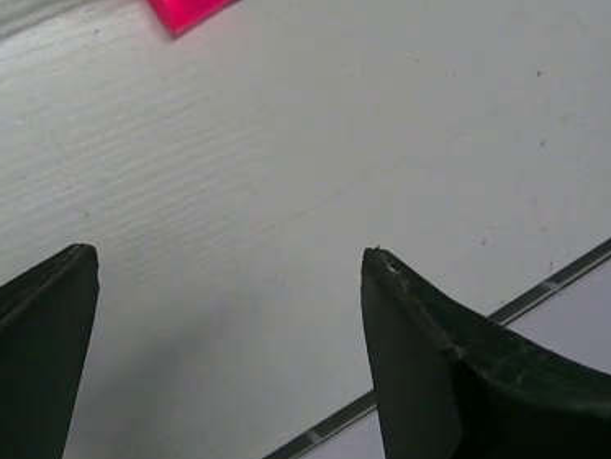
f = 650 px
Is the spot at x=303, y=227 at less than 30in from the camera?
yes
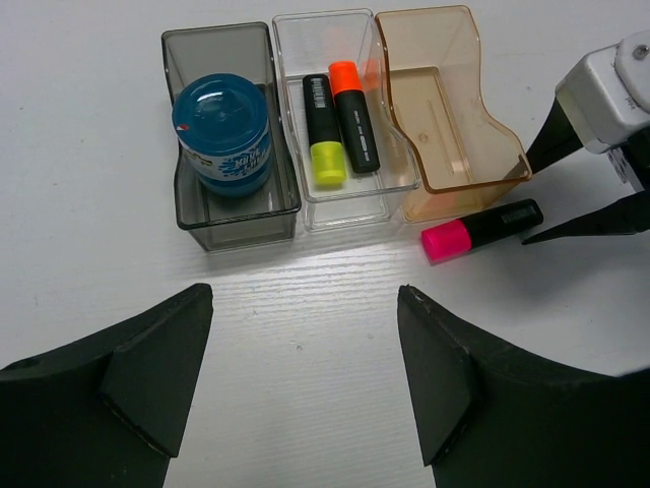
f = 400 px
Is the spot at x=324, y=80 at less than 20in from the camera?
yes
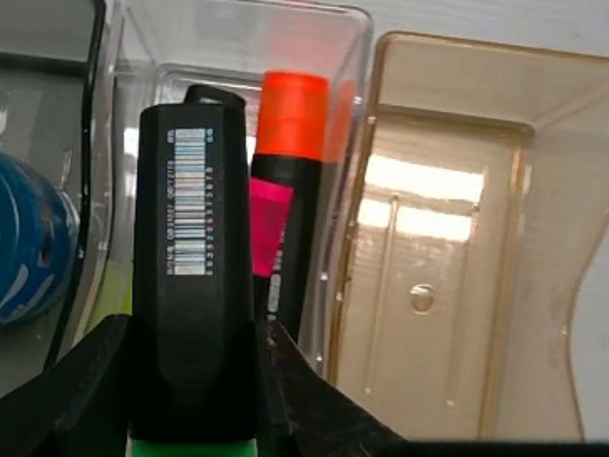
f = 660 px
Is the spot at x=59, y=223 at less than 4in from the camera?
no
